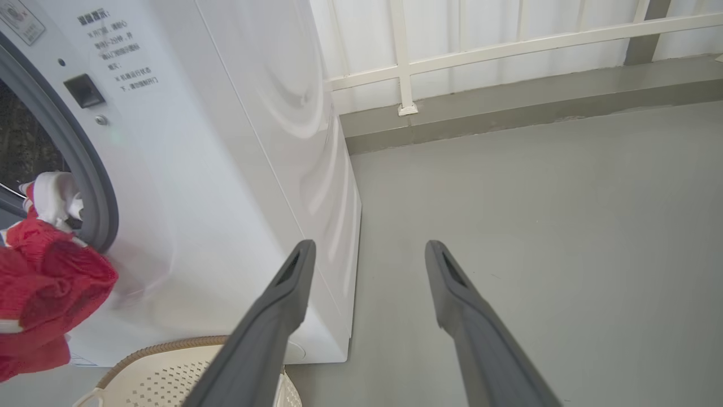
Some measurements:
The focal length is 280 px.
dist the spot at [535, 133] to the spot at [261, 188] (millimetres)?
around 894 mm
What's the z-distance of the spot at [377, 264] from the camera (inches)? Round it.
around 24 in
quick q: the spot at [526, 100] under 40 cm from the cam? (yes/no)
no
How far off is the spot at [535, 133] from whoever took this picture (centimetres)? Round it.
around 85 cm
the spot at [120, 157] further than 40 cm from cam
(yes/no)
no
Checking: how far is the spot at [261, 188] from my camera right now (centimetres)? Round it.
around 25 cm
